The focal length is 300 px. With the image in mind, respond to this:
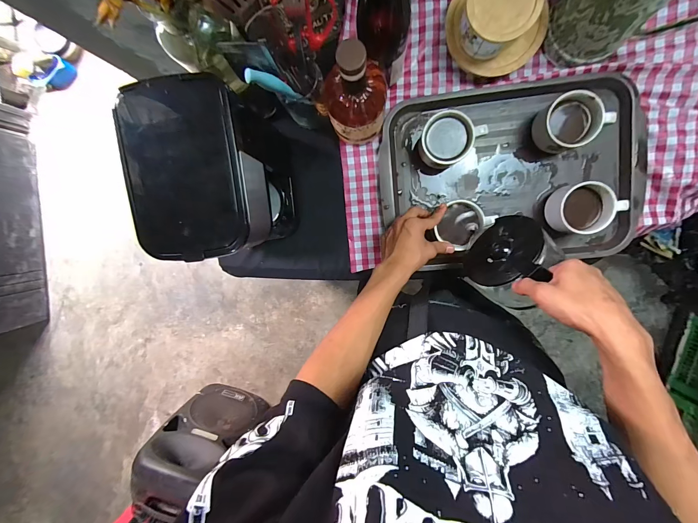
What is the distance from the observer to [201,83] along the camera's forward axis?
31.7 cm

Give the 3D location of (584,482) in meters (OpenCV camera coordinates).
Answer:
(0.165, 0.155, 0.213)

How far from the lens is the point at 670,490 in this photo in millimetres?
264

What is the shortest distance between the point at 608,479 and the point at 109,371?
1.71m

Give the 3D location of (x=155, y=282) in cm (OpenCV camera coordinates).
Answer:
(-83.7, 9.3, 131.6)

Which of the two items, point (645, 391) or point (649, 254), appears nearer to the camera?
point (645, 391)

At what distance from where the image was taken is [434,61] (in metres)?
0.52

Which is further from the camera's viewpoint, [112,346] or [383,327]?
[112,346]

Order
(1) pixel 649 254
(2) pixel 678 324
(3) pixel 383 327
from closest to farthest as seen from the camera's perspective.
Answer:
(3) pixel 383 327
(1) pixel 649 254
(2) pixel 678 324

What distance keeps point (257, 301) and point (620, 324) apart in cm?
122.4

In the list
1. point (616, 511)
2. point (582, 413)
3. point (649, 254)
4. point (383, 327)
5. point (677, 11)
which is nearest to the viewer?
point (616, 511)

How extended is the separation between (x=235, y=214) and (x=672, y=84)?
0.68m

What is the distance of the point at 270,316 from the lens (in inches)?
51.67

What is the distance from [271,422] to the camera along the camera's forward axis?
27.0 centimetres

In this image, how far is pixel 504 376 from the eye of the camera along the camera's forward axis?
294mm

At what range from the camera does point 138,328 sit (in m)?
1.30

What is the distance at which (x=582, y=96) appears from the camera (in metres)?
0.46

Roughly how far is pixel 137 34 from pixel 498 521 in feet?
2.93

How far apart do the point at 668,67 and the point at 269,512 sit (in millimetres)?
763

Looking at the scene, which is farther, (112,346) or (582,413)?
(112,346)

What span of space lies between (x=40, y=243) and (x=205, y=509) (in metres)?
1.66

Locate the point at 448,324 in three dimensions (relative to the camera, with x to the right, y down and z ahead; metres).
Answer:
(0.126, 0.079, 0.385)

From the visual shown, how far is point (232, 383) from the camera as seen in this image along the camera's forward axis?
4.382ft
